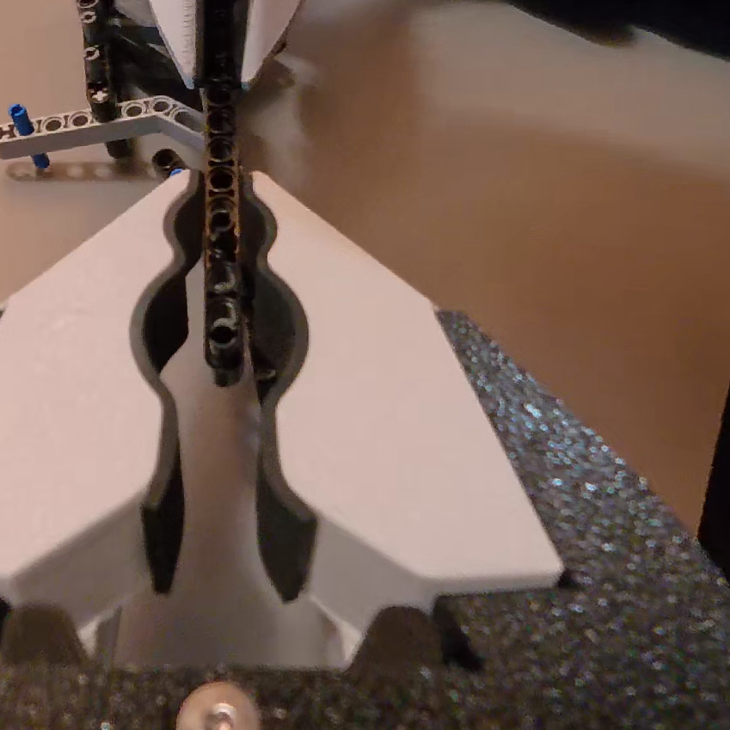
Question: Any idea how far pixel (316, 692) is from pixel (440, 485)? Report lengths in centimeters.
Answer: ~3 centimetres

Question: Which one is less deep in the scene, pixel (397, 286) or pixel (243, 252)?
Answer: pixel (397, 286)

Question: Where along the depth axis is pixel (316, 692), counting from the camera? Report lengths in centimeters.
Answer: ~6 centimetres

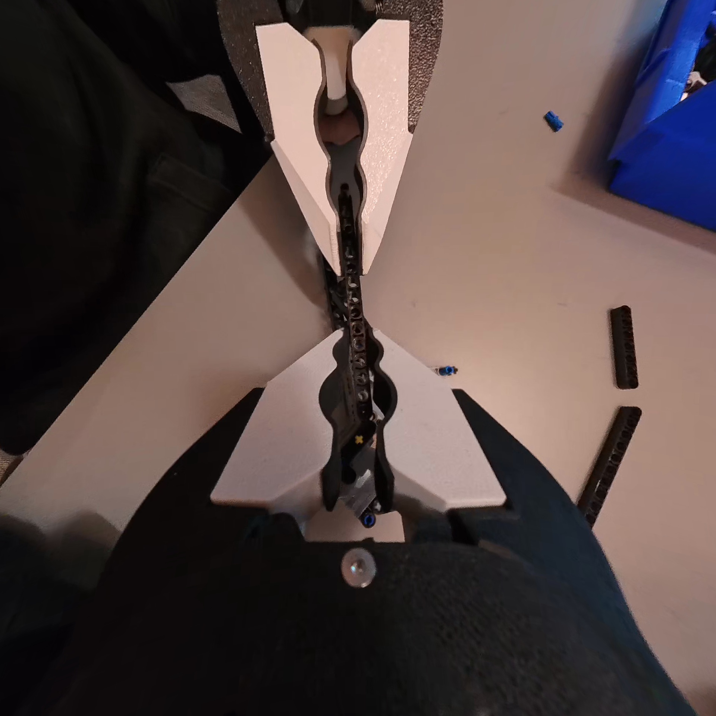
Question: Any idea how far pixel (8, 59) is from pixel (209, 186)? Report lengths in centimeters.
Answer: ~11 centimetres

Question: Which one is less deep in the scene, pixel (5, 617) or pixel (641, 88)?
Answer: pixel (5, 617)

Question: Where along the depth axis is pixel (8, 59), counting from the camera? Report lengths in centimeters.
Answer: ~16 centimetres

